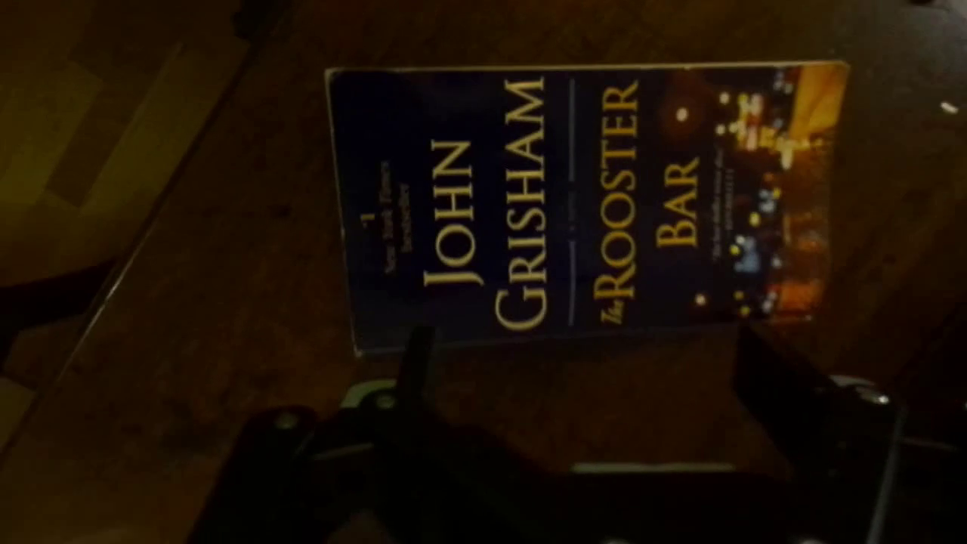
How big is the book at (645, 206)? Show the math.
Physical span ≈ 19.0 cm
Endpoints: (340, 211), (827, 204)
Span in pixels = √((827 − 340)² + (211 − 204)²) = 487 px
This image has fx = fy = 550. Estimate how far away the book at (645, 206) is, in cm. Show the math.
Depth = focal length × physical span ÷ span in pixels = 550 × 19.0 ÷ 487 = 21.5 cm
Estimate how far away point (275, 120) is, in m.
0.212
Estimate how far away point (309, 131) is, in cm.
21.4
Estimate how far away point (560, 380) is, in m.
0.252
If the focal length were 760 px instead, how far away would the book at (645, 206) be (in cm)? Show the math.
Depth = focal length × physical span ÷ span in pixels = 760 × 19.0 ÷ 487 = 29.7 cm
